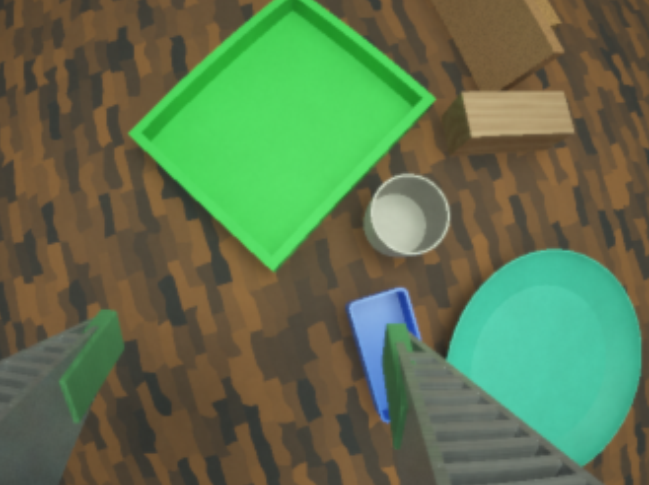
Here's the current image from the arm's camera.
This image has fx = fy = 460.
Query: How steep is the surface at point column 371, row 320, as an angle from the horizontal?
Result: 0°.
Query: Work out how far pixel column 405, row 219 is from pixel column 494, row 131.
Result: 0.090 meters.
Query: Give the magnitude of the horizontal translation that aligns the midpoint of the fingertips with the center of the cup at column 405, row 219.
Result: 0.105 meters.
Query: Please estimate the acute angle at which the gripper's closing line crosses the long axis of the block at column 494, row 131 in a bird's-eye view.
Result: 10°.
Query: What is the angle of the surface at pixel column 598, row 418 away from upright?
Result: 59°.
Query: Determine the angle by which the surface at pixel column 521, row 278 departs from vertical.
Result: 59°.
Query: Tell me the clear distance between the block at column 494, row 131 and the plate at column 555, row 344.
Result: 0.081 meters.
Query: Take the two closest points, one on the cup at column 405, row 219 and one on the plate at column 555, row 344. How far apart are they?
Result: 0.047 meters.
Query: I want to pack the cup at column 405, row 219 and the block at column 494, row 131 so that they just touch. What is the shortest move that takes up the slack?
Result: 0.044 meters.
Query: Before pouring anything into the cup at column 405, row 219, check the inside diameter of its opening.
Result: 0.049 meters.
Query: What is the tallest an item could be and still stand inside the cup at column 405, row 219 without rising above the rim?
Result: 0.045 meters.
